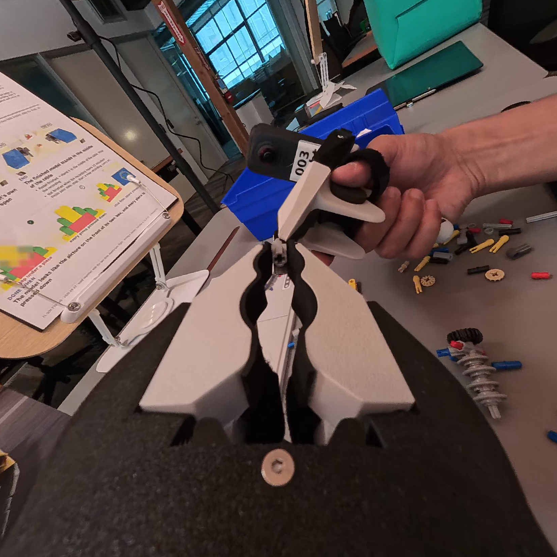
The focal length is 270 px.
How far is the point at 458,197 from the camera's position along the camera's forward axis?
227 millimetres

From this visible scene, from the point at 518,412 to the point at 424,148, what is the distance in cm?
19.3

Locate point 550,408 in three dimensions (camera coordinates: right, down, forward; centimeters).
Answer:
(15.9, 7.6, 15.7)

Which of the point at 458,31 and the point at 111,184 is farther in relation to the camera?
the point at 458,31

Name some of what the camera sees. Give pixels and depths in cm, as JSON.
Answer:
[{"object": "grey table", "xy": [415, 322], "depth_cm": 23.9}]

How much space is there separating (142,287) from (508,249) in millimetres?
2809

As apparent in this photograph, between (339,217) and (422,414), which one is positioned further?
(339,217)

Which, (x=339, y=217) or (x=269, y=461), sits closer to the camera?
(x=269, y=461)

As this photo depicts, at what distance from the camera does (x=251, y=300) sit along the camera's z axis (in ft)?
0.327

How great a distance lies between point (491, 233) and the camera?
0.865ft

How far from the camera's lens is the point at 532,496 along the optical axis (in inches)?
5.41

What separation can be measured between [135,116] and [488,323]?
545.5 centimetres

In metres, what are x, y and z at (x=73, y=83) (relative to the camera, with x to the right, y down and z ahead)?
(-2.742, -2.604, 3.694)

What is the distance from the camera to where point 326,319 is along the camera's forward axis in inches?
3.50

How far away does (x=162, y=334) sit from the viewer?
0.083 meters

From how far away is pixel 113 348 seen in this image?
511 mm

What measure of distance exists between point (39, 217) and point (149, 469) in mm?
441

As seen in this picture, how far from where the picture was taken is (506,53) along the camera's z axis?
1.893 ft
